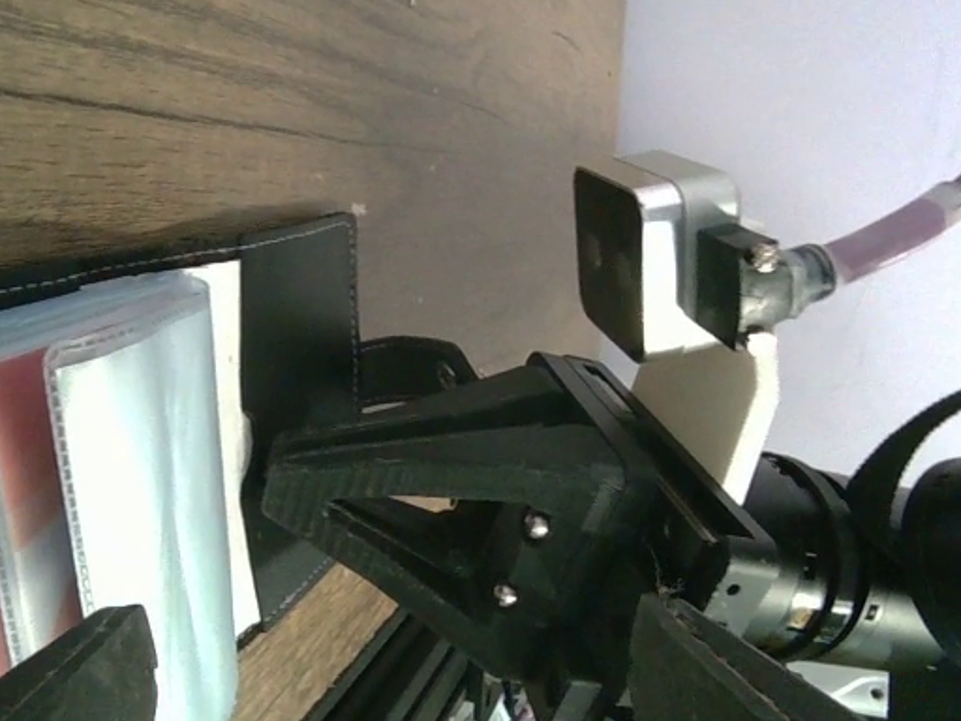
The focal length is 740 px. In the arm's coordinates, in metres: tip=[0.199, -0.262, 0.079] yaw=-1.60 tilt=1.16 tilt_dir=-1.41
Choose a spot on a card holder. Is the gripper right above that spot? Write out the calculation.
Card holder: pixel (295, 267)
Going straight down, the gripper lands at: (106, 569)
Error right in the image ≈ 0.087 m
Error up in the image ≈ 0.038 m
Image right, in the arm's axes = (cos(yaw), sin(yaw)) = (cos(-1.60), sin(-1.60)) = (-0.029, -1.000)
Image up, in the arm's axes = (-sin(yaw), cos(yaw)) = (1.000, -0.029)
Move = error right · image right + error up · image up = 0.087 · (-0.029, -1.000) + 0.038 · (1.000, -0.029) = (0.035, -0.088) m
Goal = tip + move = (0.199, -0.262) + (0.035, -0.088) = (0.234, -0.350) m
Length of the move = √(0.035² + (-0.088)²) = 0.095 m
Lined up (within 0.02 m)? 0.095 ≥ 0.02, so no
